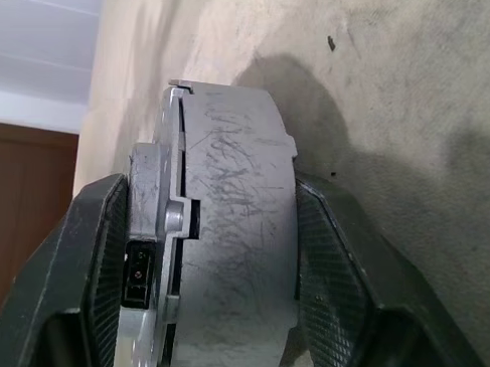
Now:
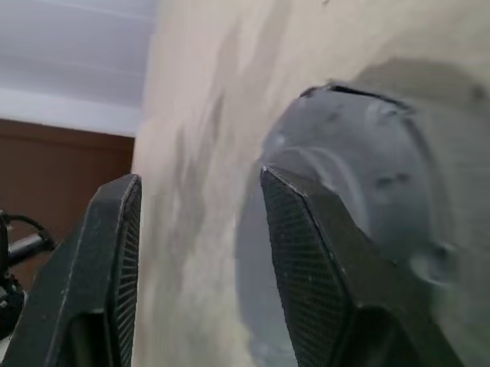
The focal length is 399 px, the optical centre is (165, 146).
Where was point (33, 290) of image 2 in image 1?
on the gripper
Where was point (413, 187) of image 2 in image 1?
moved
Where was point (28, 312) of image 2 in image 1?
on the gripper
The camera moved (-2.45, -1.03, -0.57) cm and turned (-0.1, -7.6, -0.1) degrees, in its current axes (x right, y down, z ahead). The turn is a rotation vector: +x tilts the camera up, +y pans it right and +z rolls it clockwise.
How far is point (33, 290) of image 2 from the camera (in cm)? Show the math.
Match in image 1: it moves with the camera, so can't triangulate
Estimated depth ≈ 6.2 cm
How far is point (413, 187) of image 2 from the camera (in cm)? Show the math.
Match in image 1: it moved, so can't triangulate
Estimated depth ≈ 8.3 cm
